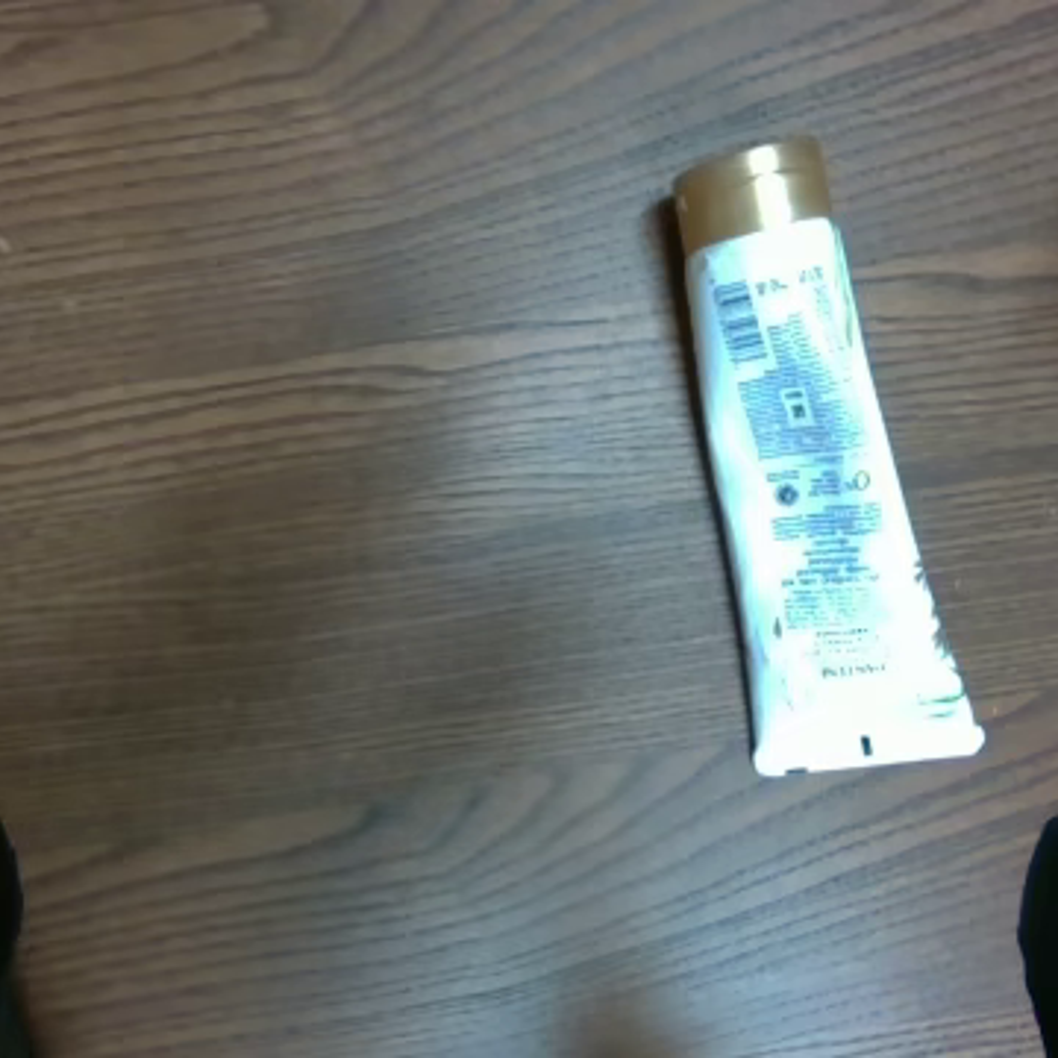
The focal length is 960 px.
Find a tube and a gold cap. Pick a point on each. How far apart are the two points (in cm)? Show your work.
Tube: pixel (856, 680), depth ~ 31.9 cm
Gold cap: pixel (750, 192), depth ~ 29.3 cm
Offset in the image plane ~ 16.0 cm
Depth offset = 31.9 - 29.3 = 2.6 cm
Straight-line distance = sqrt(offset in the image plane**2 + depth offset**2) = sqrt(16.0**2 + 2.6**2) = 16.2 cm
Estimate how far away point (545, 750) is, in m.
0.35
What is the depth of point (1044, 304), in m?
0.34
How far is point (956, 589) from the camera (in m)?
0.35
